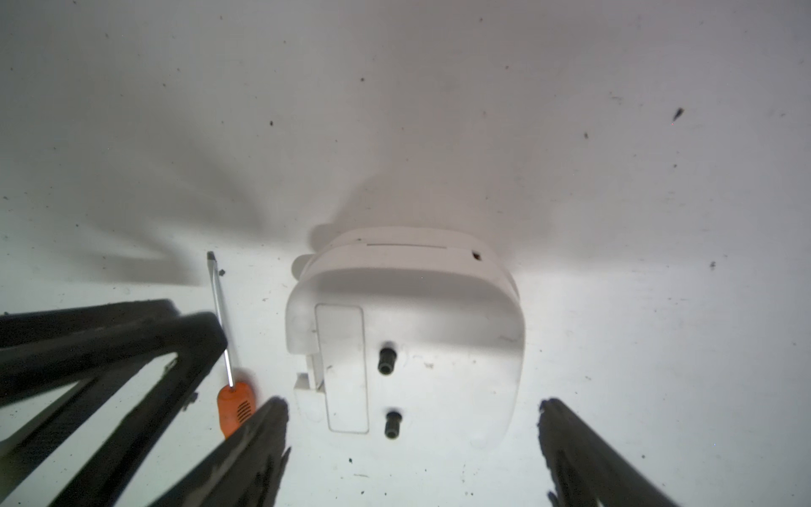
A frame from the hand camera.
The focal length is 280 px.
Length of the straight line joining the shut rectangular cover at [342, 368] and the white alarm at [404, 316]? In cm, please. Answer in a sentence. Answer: The distance separating the shut rectangular cover at [342, 368] and the white alarm at [404, 316] is roughly 3.3 centimeters.
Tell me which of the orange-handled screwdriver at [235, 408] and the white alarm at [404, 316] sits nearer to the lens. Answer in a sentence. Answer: Comparing how far the orange-handled screwdriver at [235, 408] and the white alarm at [404, 316] are from the camera, the nearer is the white alarm.
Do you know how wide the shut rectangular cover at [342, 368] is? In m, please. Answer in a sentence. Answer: The real width of the shut rectangular cover at [342, 368] is roughly 0.017 meters.
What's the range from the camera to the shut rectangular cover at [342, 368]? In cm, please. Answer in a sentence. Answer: Relative to the camera, the shut rectangular cover at [342, 368] sits at a depth of 11.0 centimeters.
